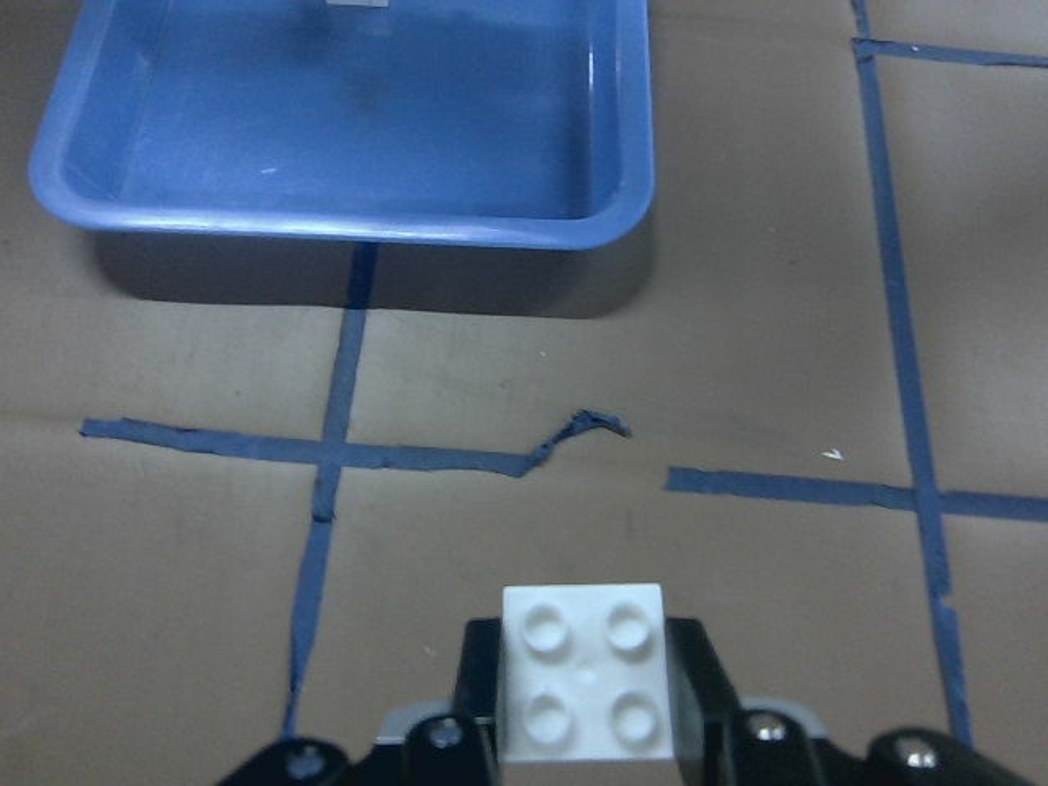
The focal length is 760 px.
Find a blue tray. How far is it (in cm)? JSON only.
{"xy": [413, 121], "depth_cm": 37.2}
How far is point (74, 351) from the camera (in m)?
0.321
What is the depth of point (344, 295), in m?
0.333
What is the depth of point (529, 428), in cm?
31.3
